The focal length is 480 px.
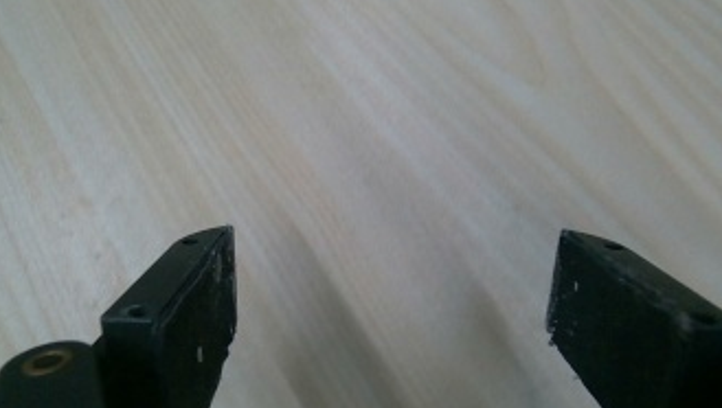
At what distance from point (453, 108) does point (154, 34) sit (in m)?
0.098

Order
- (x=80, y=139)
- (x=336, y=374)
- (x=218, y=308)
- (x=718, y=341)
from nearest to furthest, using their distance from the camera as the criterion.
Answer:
(x=718, y=341)
(x=218, y=308)
(x=336, y=374)
(x=80, y=139)

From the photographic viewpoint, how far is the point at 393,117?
5.57 inches

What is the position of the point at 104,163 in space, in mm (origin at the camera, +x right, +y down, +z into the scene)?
(-76, -12, 138)

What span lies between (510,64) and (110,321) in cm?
12.9

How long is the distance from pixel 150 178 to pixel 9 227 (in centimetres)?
4.2

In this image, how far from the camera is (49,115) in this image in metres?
0.143

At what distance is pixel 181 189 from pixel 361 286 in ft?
0.191

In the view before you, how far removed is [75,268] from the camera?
0.128m

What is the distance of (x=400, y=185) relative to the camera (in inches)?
5.30

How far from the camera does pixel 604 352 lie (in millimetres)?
77

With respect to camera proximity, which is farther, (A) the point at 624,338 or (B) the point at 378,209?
(B) the point at 378,209

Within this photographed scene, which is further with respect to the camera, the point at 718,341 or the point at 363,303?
the point at 363,303

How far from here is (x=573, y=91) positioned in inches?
5.64

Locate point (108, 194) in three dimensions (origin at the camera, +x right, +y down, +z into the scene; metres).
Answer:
(-0.073, -0.003, 0.135)

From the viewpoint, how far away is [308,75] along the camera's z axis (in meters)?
0.146

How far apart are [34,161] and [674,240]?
0.597 ft

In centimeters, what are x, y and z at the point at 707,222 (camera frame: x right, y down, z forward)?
(9.3, 0.5, 12.9)

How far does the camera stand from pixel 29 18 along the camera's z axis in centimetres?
15.5

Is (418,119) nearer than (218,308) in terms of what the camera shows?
No

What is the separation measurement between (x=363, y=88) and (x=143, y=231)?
2.98 inches

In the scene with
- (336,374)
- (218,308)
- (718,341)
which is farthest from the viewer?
(336,374)

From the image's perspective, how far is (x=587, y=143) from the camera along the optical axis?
13.8cm
